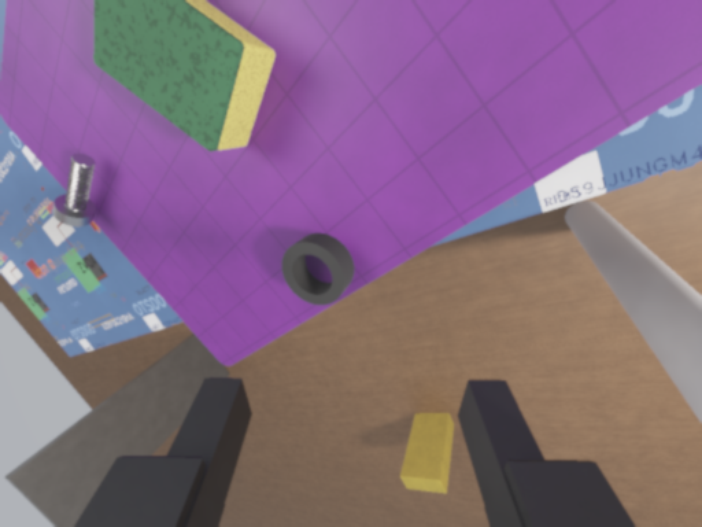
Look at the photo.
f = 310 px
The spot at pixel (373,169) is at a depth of 186 millimetres.
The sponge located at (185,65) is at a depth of 167 millimetres.
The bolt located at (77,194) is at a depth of 278 millimetres.
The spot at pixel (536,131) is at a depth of 148 millimetres.
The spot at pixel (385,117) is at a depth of 171 millimetres.
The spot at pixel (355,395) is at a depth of 1661 millimetres.
